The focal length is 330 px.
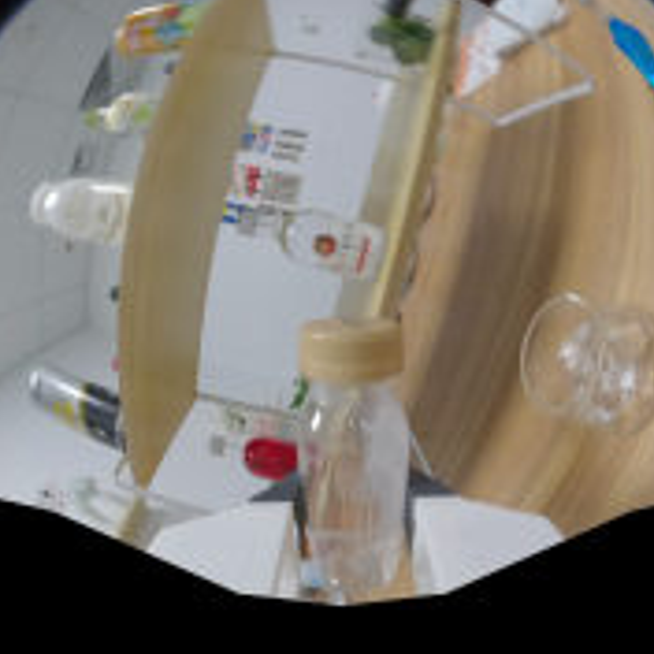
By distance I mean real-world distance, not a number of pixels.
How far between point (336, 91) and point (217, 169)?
1957mm

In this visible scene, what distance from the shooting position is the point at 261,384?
2.098 meters

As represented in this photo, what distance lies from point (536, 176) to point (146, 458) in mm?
479

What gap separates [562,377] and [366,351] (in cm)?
16.2

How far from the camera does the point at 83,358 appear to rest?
5.449 feet

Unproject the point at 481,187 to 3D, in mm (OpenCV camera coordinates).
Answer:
(214, -194, 387)

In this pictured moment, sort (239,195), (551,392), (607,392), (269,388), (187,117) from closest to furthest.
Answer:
1. (607,392)
2. (551,392)
3. (187,117)
4. (239,195)
5. (269,388)

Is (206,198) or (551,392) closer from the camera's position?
(551,392)

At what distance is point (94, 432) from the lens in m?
0.227

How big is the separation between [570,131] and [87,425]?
1.755 feet

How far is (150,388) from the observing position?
24.6 cm

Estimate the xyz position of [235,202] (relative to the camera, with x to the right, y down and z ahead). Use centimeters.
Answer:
(-57.9, -77.5, 188.1)

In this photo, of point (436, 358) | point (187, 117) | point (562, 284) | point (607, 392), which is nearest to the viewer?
point (607, 392)

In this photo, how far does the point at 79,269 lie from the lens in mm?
1820

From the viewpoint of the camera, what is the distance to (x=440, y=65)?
0.150m

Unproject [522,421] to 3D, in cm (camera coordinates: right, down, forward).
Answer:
(17.1, 8.6, 24.2)

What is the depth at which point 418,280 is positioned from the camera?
0.580m

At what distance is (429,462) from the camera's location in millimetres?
390

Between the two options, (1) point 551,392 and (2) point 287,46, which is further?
(2) point 287,46

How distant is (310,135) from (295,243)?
1943 mm

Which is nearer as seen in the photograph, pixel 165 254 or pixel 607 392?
pixel 607 392

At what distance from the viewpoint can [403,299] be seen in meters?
0.647

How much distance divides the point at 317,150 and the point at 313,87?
468mm
